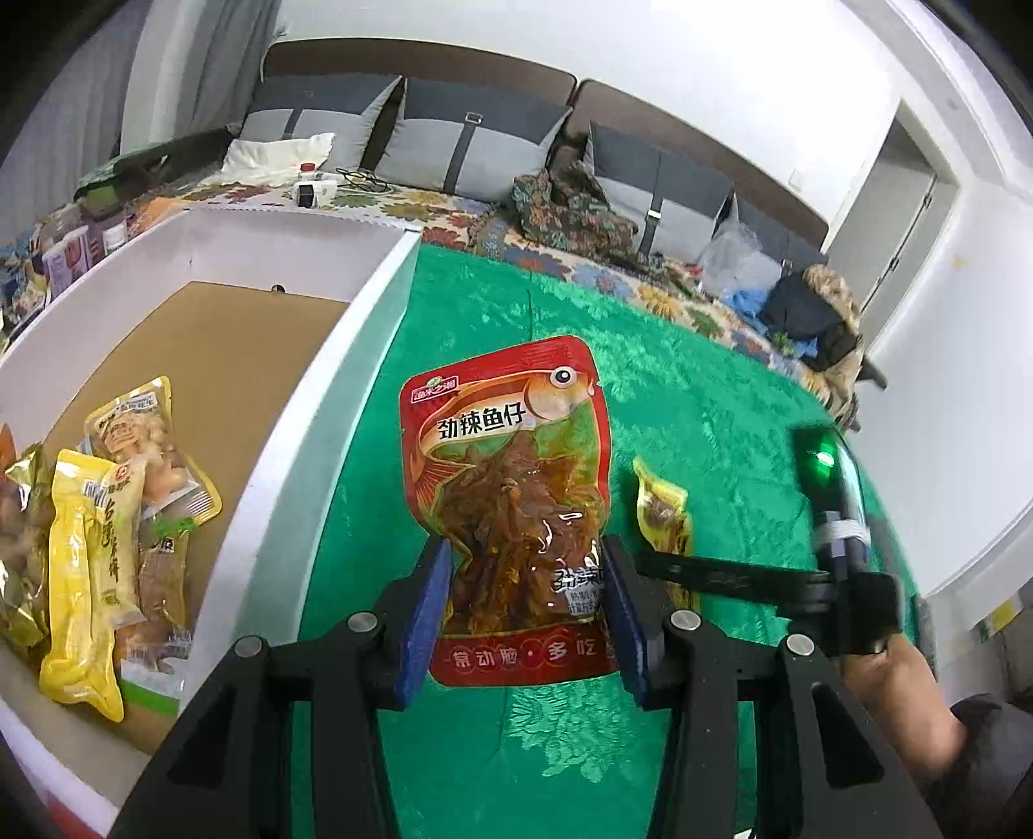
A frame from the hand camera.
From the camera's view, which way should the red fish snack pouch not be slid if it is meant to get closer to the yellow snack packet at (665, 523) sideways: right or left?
Left.
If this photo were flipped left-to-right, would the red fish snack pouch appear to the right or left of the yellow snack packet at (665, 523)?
Right.
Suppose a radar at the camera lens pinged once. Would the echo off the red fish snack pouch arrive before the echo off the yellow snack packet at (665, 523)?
Yes.
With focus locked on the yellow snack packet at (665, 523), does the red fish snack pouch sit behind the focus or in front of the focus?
In front of the focus.
